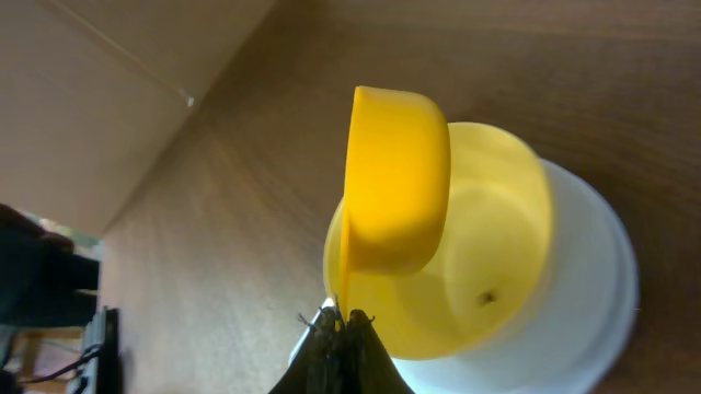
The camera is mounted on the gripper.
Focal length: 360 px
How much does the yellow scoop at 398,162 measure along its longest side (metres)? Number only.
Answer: 0.060
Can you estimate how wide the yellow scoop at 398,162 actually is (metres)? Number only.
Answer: 0.031
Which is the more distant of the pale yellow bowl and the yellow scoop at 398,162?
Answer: pale yellow bowl
